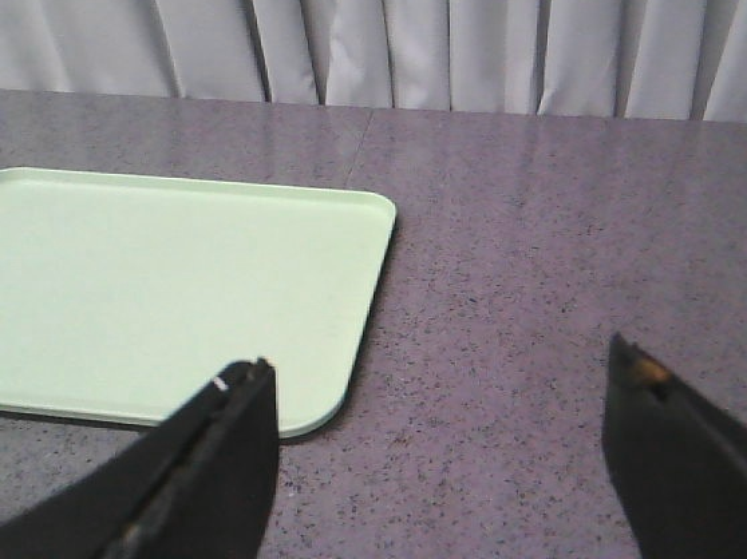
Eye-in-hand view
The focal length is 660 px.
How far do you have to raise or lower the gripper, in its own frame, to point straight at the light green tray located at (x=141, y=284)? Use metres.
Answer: Go 0.138 metres down.
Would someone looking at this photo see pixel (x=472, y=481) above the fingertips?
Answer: No.
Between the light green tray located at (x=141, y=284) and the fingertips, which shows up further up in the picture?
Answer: The light green tray located at (x=141, y=284) is further up in the picture.
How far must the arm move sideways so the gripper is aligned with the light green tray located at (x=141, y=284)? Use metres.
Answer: Maybe 0.209 metres to the left.
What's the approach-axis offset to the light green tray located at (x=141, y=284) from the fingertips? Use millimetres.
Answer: Looks like 332 millimetres.
